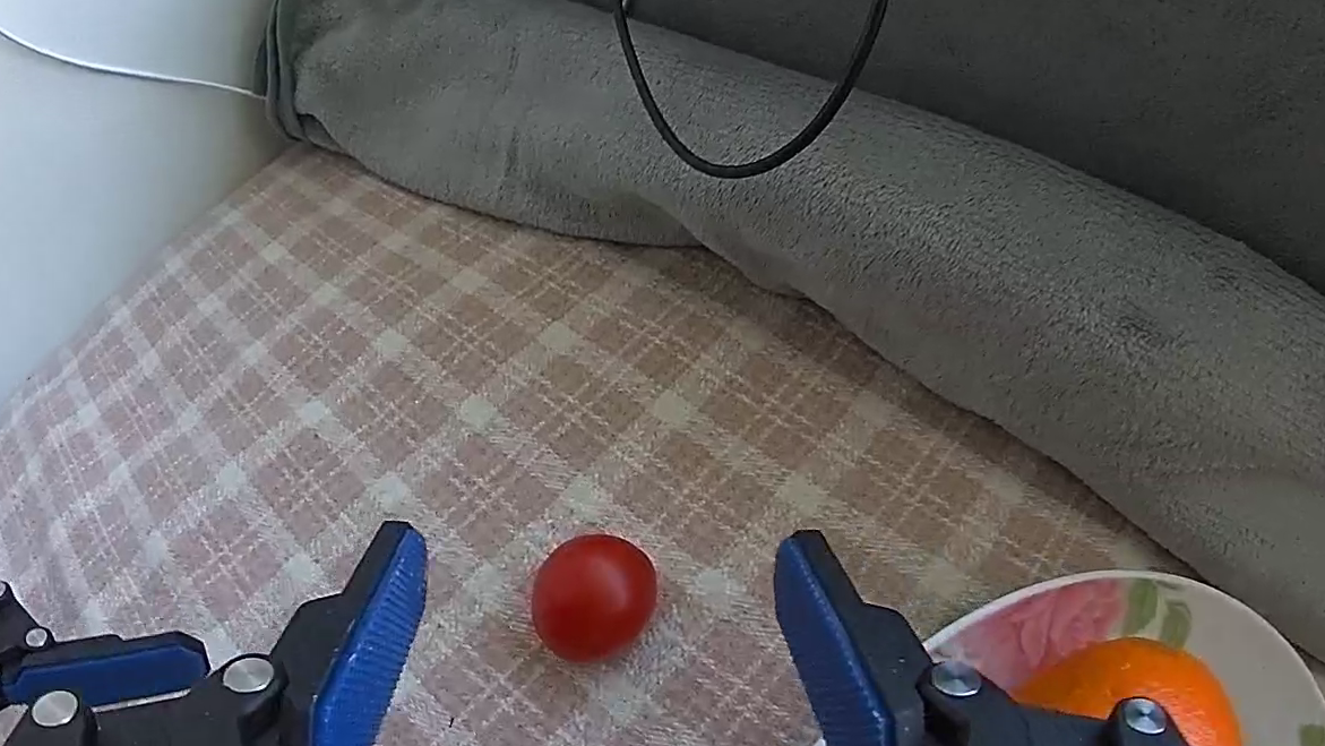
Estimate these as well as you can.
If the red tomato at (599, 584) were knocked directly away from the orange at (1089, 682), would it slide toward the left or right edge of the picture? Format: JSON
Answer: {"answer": "left"}
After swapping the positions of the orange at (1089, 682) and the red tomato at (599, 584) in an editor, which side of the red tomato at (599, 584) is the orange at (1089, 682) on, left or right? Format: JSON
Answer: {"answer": "left"}
